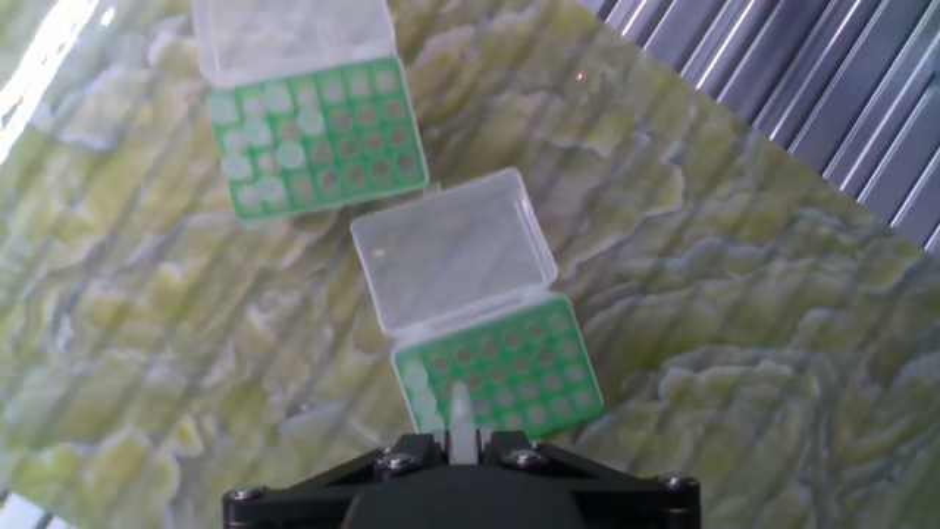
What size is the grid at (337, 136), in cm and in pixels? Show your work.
True span ~ 12.1 cm
Opposite edges: (221, 160), (415, 120)
Apparent span = sqrt((415 - 221)**2 + (160 - 120)**2) = 198 px
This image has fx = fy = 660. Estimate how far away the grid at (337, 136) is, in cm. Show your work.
Distance from the camera = focal length * true span / apparent span = 660 * 12.1 / 198 = 40.3 cm
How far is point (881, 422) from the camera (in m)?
0.603
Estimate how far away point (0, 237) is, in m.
0.533
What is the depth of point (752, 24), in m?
0.580
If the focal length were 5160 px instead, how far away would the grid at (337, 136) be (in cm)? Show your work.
Distance from the camera = focal length * true span / apparent span = 5160 * 12.1 / 198 = 315.3 cm
